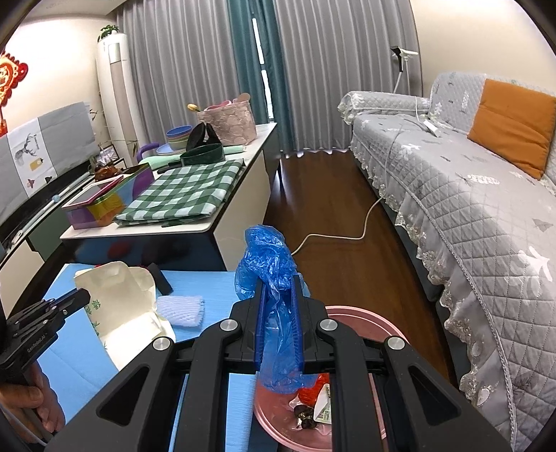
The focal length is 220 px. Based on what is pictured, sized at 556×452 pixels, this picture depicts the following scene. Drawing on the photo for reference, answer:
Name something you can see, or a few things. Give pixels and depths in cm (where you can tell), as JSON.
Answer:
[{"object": "white cable", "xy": [334, 236]}, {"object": "white foam net", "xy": [183, 309]}, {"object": "crumpled blue plastic bag", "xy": [267, 253], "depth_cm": 12.1}, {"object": "pink trash bin", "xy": [378, 325], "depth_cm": 30.8}]

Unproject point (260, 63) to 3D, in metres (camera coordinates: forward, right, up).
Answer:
(1.616, -0.159, 1.488)

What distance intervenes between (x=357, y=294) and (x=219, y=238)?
496 mm

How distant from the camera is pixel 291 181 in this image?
1494 millimetres

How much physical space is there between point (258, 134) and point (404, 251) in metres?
0.844

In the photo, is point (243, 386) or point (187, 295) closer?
point (243, 386)

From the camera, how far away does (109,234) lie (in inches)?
15.42

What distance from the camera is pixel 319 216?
1.077 metres

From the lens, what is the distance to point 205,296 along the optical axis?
35.6 centimetres

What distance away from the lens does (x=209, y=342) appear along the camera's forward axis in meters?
0.063

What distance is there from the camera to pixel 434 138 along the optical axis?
2.354 feet

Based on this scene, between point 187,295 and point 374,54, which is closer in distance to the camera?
point 187,295

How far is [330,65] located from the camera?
5.124 feet

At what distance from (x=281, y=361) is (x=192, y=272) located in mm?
351

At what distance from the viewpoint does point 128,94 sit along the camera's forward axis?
143.4 cm

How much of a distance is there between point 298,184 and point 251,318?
1.403m

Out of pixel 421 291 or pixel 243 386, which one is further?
pixel 421 291

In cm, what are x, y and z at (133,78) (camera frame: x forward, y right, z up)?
(155.1, -151.6, 156.3)
